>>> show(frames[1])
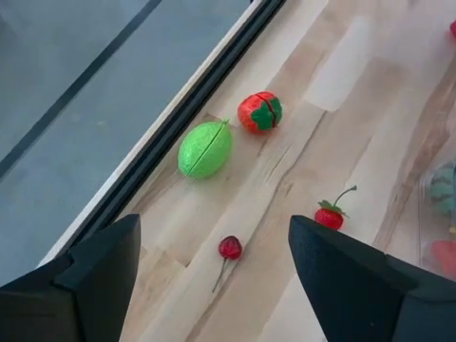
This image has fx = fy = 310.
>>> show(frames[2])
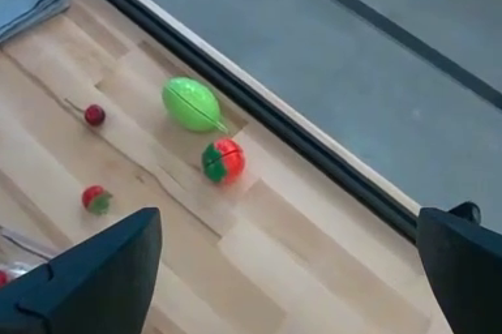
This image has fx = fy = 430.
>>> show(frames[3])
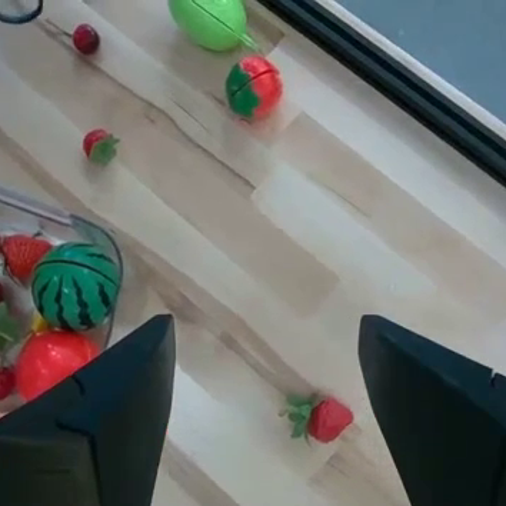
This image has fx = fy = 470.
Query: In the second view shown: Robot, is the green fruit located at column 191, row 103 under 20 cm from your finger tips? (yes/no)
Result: No
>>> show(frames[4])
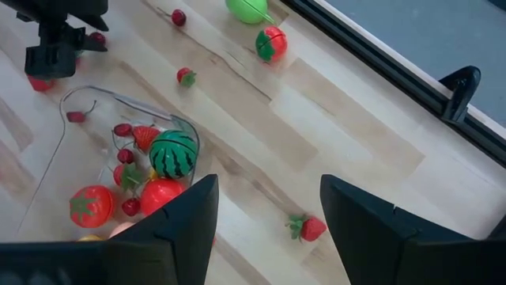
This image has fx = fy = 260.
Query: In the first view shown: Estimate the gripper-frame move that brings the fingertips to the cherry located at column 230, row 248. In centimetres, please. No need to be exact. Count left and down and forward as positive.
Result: (-3, 11, 15)
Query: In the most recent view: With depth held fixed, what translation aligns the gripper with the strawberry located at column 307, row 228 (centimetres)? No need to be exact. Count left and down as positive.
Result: (-6, 16)
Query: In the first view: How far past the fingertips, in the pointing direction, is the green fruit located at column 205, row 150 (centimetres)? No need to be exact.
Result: 20
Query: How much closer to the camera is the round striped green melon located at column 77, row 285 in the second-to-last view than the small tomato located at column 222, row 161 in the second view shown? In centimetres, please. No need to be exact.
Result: 12
